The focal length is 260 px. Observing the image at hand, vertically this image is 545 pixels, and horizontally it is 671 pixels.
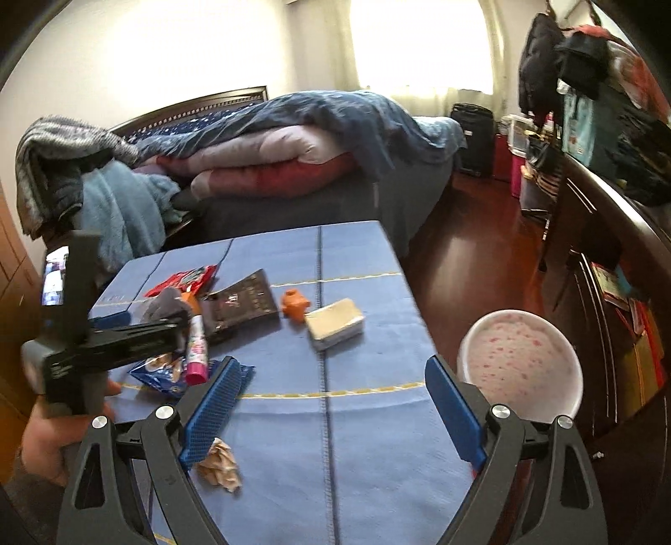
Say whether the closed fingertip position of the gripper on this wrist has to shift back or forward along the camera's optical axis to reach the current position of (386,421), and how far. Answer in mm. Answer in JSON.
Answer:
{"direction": "forward", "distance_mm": 54}

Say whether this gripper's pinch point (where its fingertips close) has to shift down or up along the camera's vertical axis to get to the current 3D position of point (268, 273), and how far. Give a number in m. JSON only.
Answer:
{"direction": "up", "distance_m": 0.057}

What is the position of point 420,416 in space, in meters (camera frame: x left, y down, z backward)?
(-0.073, 0.104, -0.182)

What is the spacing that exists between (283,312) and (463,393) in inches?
8.95

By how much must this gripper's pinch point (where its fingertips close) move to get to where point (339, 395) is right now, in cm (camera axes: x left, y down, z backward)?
(-0.6, 5.6, -7.7)

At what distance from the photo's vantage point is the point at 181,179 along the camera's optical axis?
790 millimetres

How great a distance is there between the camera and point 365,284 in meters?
0.32

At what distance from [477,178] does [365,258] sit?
7.946 ft

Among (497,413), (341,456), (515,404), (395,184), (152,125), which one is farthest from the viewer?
(152,125)

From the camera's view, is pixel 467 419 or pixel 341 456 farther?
pixel 341 456

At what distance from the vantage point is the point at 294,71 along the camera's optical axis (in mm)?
2442

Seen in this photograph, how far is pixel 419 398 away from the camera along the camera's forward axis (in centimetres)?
19.4

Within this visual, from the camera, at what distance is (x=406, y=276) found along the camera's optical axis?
1099 mm

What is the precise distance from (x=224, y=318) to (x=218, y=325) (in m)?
0.01

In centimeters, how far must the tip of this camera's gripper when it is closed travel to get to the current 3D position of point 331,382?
10.0

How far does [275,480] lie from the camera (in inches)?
5.98

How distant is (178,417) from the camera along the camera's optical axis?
0.07m

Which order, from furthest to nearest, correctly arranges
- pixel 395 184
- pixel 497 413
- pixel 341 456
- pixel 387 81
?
1. pixel 387 81
2. pixel 395 184
3. pixel 341 456
4. pixel 497 413

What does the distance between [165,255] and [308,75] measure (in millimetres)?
3370

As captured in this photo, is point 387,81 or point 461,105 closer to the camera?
point 461,105

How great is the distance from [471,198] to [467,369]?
1.89m

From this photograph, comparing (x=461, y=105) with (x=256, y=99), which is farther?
(x=256, y=99)

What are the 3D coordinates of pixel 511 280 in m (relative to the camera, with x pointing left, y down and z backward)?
(-0.855, -0.037, -1.003)

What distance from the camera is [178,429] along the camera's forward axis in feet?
0.20

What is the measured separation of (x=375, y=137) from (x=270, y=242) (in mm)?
292

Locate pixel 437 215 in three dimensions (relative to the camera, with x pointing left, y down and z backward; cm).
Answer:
(-68.3, -47.2, -151.2)

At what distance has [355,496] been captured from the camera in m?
0.14
